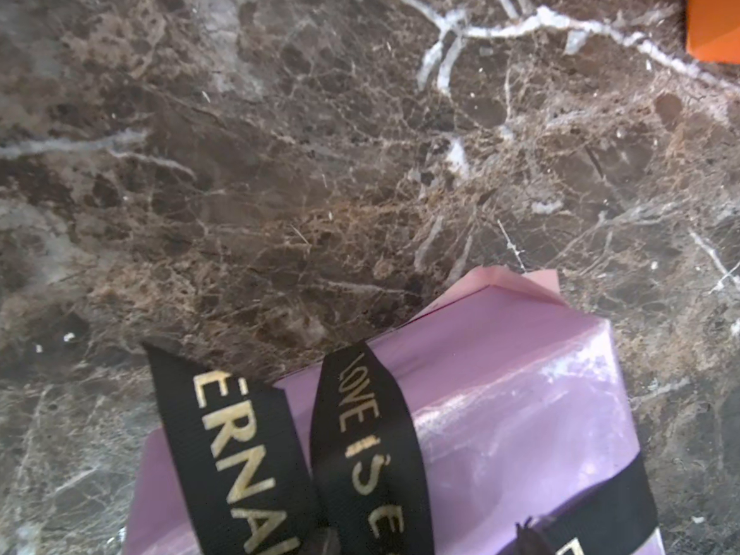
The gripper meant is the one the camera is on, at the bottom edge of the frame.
the lilac gift box @ [512, 396] forward separation from the fingertips along the approach axis (inches) = 1
the lilac gift box @ [512, 396] alignment move from the tool axis (inches) = right by 1, up by 1
the black ribbon @ [368, 433] vertical alignment error from the tool axis, hand camera (inches) = up by 1
required lateral move for the black ribbon @ [368, 433] = left
